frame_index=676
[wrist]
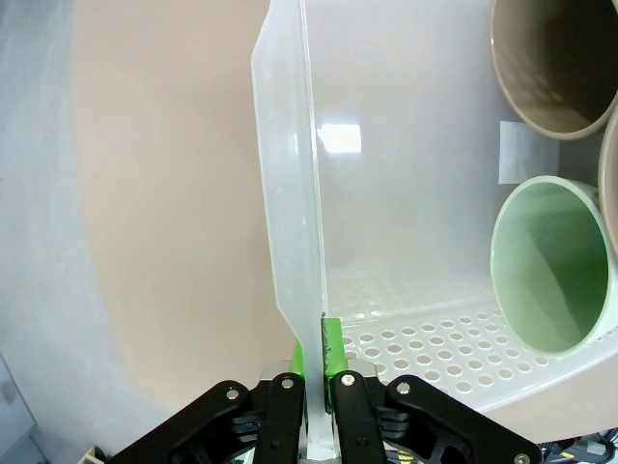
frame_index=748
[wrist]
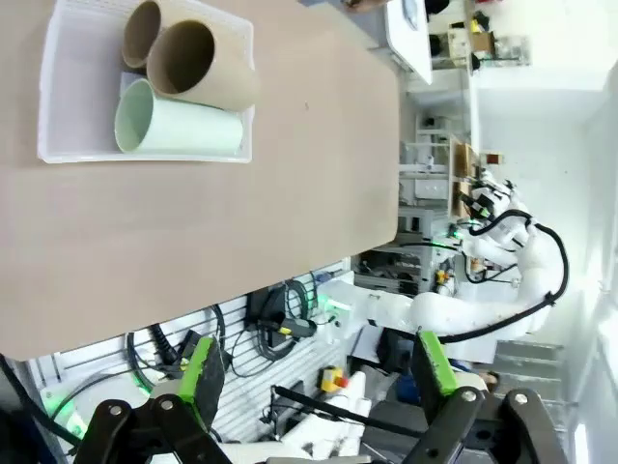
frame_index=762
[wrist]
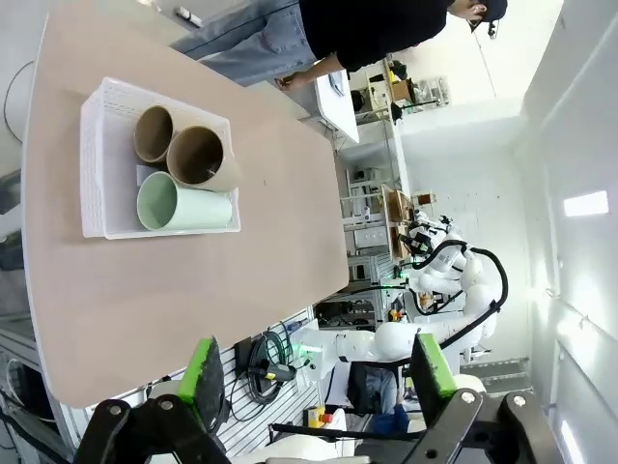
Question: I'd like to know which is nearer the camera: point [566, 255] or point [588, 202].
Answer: point [588, 202]

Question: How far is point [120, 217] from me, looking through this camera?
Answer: 46.9cm

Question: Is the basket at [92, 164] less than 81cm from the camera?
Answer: yes

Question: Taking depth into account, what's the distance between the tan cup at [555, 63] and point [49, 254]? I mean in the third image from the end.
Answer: 209.1cm

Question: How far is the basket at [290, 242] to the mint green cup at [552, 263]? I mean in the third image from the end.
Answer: 16.6cm

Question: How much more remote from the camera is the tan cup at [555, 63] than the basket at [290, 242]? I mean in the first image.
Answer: 6.6cm

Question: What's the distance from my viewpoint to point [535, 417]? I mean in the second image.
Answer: 8.1cm

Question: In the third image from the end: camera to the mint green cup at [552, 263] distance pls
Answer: 17.1cm

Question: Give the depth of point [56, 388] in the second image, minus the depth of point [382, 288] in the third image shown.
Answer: -219.0cm

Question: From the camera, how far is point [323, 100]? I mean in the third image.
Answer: 148.9cm

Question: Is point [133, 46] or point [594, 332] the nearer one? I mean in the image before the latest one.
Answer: point [133, 46]

